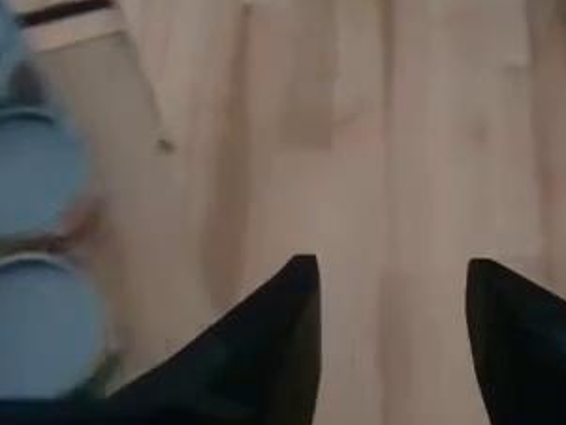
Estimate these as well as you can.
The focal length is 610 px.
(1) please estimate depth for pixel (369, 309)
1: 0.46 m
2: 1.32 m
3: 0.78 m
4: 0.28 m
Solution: 1: 0.46 m
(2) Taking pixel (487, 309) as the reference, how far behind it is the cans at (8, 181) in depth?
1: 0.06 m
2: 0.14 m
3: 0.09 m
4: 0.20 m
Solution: 4: 0.20 m
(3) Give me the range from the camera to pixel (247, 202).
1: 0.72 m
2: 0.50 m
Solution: 2: 0.50 m
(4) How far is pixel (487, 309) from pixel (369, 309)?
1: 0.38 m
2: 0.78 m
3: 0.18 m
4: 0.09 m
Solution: 1: 0.38 m
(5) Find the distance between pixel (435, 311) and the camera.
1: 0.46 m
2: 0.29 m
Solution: 1: 0.46 m
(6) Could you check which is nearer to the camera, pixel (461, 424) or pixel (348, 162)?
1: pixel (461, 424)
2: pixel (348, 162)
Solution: 1: pixel (461, 424)
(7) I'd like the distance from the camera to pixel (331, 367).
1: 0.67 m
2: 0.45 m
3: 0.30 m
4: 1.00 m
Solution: 2: 0.45 m
